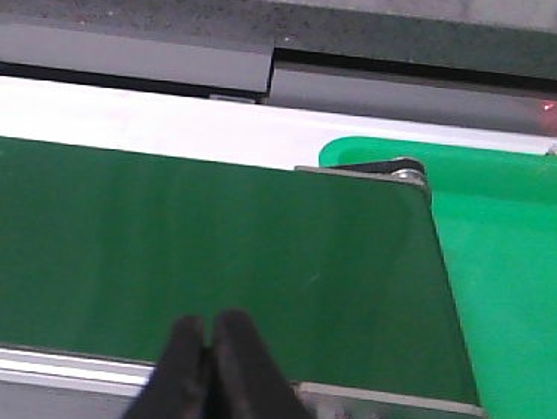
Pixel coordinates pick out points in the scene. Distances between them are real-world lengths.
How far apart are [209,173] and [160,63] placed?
212 mm

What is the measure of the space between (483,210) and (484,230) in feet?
0.066

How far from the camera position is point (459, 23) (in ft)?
1.843

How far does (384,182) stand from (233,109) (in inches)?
8.38

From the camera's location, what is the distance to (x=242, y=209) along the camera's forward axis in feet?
1.291

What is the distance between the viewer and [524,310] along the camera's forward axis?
466mm

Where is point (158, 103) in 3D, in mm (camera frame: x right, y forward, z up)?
(-99, 598, 88)

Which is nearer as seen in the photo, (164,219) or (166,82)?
(164,219)

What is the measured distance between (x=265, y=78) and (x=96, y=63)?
141 mm

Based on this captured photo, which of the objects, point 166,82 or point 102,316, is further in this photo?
point 166,82

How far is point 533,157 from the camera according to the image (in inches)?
21.51

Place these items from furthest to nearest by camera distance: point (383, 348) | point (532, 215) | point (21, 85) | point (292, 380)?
point (21, 85) > point (532, 215) > point (383, 348) > point (292, 380)

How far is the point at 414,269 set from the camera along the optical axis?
1.231 ft

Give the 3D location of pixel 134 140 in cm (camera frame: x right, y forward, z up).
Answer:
(-11.0, 55.2, 5.2)

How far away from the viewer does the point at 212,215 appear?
38.6 cm

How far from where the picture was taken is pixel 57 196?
1.246 feet

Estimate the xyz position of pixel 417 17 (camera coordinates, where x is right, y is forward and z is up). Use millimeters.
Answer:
(104, 559, 145)

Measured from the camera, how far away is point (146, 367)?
0.995 ft

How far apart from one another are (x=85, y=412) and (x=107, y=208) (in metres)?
0.105

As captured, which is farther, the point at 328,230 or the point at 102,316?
the point at 328,230

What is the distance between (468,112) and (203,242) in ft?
1.108

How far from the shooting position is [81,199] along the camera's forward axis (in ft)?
1.248

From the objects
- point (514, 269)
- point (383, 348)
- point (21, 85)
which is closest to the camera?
point (383, 348)
